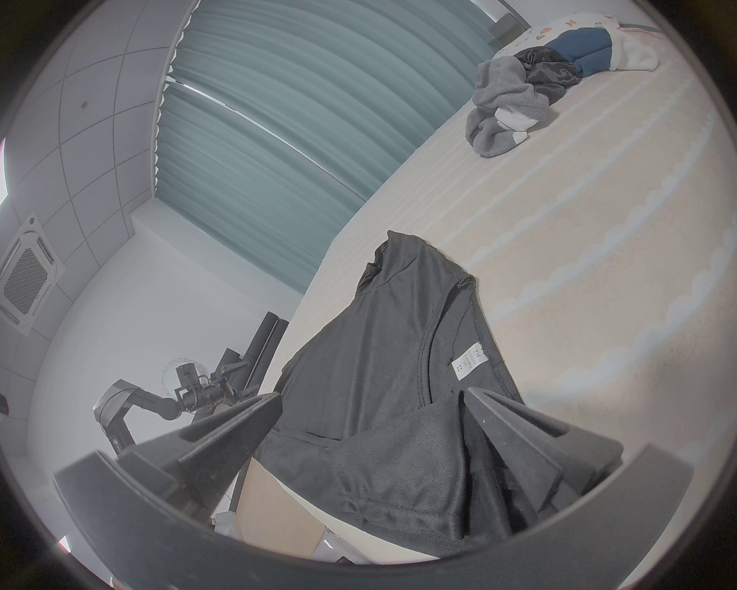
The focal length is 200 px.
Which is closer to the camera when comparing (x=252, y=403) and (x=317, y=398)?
(x=252, y=403)

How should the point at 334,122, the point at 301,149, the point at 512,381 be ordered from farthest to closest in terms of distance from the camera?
1. the point at 301,149
2. the point at 334,122
3. the point at 512,381

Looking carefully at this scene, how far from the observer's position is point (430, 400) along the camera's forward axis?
0.521 feet

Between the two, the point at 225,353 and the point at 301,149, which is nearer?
the point at 301,149

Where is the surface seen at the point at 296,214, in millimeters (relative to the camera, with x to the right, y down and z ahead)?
(-715, -800, 1845)

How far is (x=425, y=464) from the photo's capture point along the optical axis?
0.377 ft

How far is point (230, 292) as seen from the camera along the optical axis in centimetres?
215.8

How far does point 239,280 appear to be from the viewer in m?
2.250

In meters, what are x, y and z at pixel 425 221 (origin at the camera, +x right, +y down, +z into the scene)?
(0.113, -0.143, 0.366)

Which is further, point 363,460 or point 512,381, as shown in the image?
point 363,460

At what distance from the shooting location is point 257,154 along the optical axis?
1.396 metres

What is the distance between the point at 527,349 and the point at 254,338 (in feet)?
8.241

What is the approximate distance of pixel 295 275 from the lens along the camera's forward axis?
2498 mm

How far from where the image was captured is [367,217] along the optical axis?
0.957 metres

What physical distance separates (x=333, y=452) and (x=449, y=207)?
40.4 centimetres

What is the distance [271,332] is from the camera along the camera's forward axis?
2.254 meters

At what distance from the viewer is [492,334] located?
151 millimetres

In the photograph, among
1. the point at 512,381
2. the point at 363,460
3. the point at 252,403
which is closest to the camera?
the point at 252,403

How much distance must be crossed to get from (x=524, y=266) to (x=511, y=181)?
6.02 inches

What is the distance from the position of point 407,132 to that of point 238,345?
2.694 meters

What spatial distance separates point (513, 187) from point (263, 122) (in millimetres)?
1913

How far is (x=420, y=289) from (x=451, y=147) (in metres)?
0.544

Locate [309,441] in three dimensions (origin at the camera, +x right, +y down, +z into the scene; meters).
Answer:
(-0.088, 0.220, 0.251)
